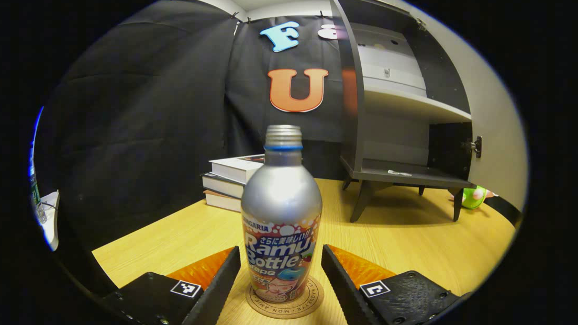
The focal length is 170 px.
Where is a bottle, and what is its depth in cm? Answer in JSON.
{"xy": [280, 201], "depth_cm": 10.2}
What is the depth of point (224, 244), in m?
0.256
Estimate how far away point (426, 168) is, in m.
0.396
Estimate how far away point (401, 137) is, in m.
0.463
